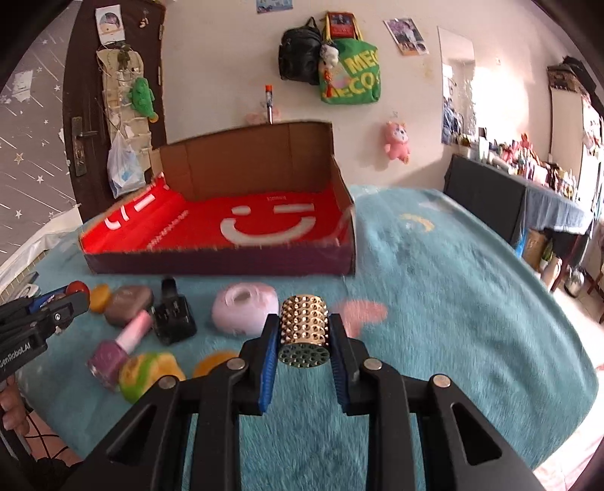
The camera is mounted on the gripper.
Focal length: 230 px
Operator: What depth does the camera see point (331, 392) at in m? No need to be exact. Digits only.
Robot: 0.12
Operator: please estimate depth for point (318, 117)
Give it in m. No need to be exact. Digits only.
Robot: 1.11
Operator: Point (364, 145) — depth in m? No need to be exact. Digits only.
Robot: 1.19
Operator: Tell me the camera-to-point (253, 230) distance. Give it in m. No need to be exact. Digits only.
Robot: 0.31
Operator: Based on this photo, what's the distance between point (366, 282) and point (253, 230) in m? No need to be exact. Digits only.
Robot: 0.17
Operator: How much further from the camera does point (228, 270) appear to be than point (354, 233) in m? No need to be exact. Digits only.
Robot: 0.03
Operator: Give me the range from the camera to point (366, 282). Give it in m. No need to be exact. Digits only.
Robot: 0.21
